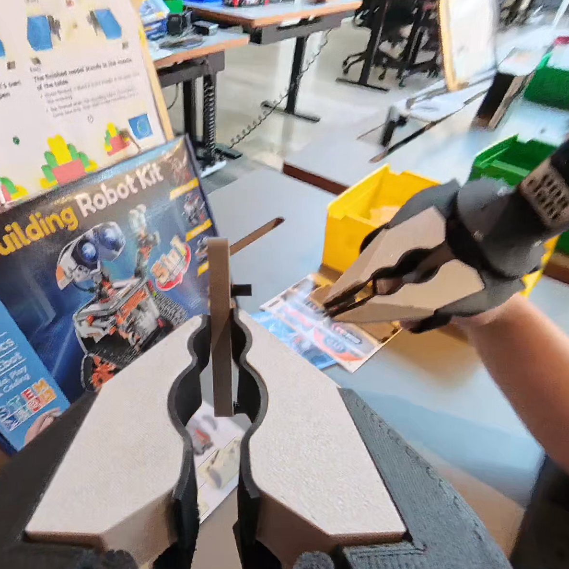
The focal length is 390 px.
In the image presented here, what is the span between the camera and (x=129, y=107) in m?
0.460

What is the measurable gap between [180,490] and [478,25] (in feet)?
5.210

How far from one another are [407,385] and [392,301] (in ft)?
0.955

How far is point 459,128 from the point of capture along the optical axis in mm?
1341

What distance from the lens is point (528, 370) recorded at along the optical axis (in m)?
0.370

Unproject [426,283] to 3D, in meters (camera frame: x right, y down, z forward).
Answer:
(0.086, 0.003, 0.265)

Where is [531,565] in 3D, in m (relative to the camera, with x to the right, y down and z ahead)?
(0.211, 0.247, 0.335)

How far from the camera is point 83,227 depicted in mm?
338

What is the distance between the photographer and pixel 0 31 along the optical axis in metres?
0.343

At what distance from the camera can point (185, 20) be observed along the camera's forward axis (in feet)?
7.461

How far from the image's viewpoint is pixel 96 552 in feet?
0.169

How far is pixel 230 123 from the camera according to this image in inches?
130.09

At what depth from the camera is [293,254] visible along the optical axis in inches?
27.64

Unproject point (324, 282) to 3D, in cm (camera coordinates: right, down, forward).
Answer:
(5.7, 0.4, 64.8)
